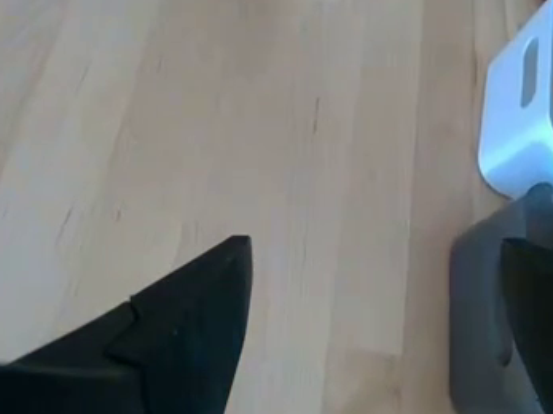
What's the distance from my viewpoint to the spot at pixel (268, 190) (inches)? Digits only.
12.4
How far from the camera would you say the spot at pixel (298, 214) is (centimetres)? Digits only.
31.6
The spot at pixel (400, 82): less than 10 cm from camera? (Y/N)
N
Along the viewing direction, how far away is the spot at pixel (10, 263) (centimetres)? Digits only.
26.9
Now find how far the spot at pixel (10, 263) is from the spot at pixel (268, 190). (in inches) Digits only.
5.4
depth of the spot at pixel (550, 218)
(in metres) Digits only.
0.324
